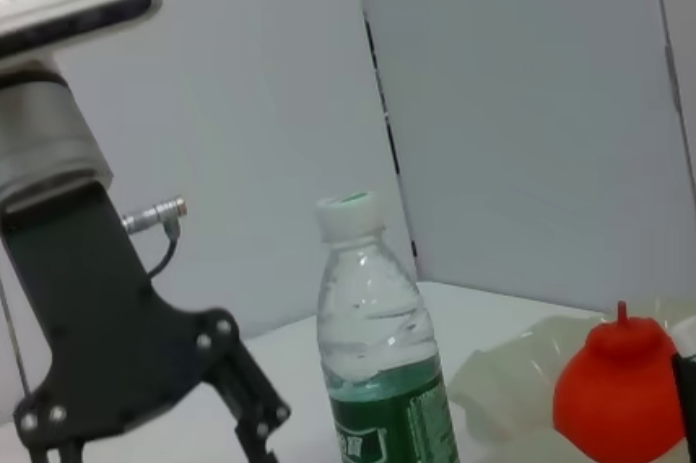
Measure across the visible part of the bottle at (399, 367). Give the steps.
Actual span ≈ 5.9 cm
Edge pixels: (325, 382), (440, 360)
Span in pixels = √((440 − 325)² + (382 − 360)²) = 117 px
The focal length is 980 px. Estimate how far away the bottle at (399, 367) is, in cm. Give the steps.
Distance = focal length × actual span ÷ span in pixels = 980 × 5.9 ÷ 117 = 49.4 cm
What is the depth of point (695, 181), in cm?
70.0
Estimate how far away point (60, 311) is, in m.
0.396
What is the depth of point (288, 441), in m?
0.683
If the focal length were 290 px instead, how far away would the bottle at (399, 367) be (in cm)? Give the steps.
Distance = focal length × actual span ÷ span in pixels = 290 × 5.9 ÷ 117 = 14.6 cm
